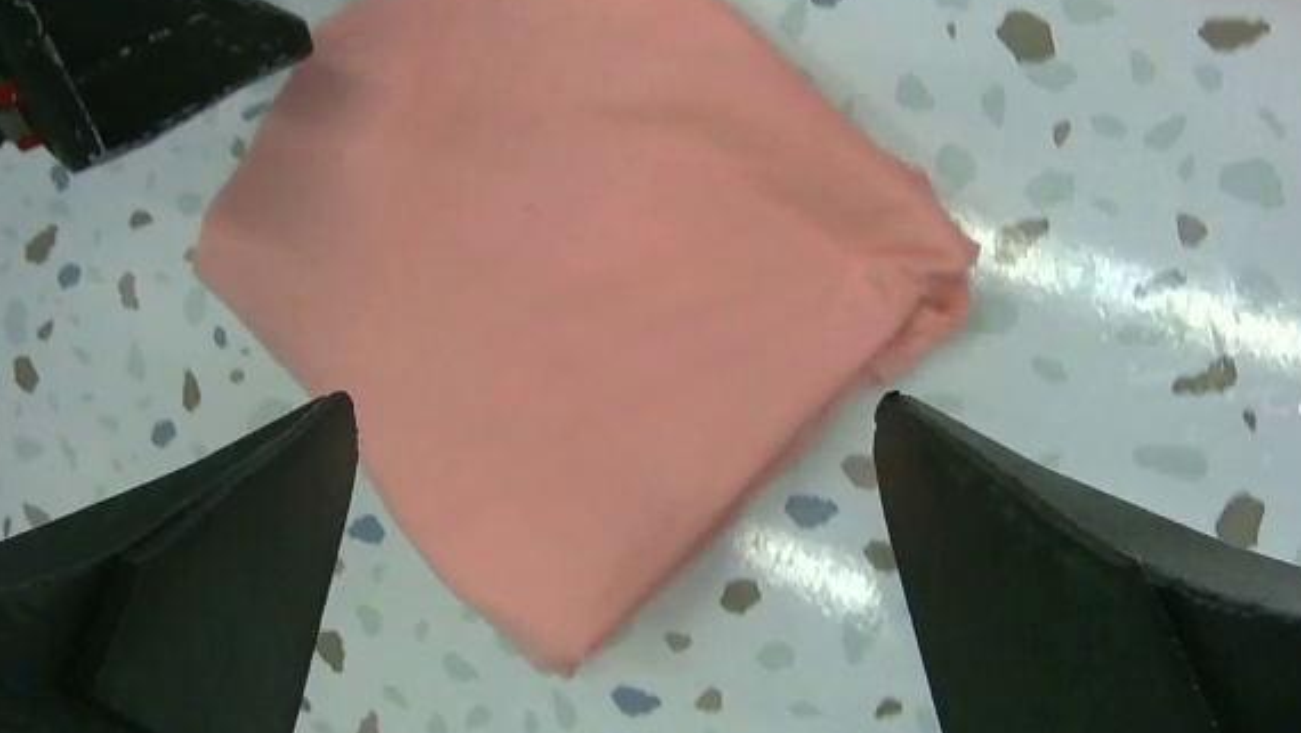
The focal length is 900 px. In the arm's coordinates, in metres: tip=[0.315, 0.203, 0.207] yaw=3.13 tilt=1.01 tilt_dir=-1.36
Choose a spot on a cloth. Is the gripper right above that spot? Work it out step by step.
Cloth: at (544, 213)
Going straight down, the gripper lands at: (782, 404)
Gap right in the picture ≈ -0.092 m
Gap up in the picture ≈ 0.073 m
Picture right, in the arm's axes = (cos(yaw), sin(yaw)) = (cos(3.13), sin(3.13)) = (-1.000, 0.012)
Picture up, in the arm's axes = (-sin(yaw), cos(yaw)) = (-0.012, -1.000)
Move = gap right × picture right + gap up × picture up = -0.092 × (-1.000, 0.012) + 0.073 × (-0.012, -1.000) = (0.091, -0.074) m
New position = tip + move = (0.315, 0.203) + (0.091, -0.074) = (0.406, 0.129) m
Distance to move = √(0.091² + (-0.074)²) = 0.117 m
Lined up (within 0.02 m)? 0.117 ≥ 0.02, so no
